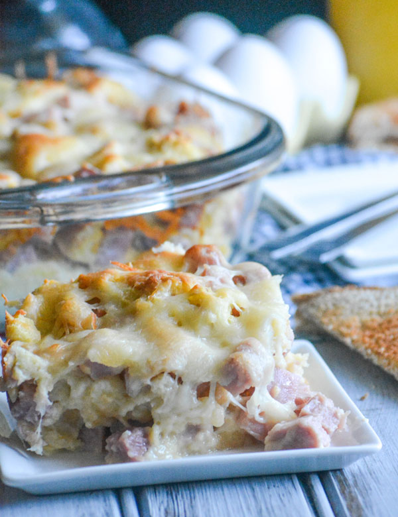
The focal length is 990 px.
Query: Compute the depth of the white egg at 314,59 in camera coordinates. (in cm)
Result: ~47.0 centimetres
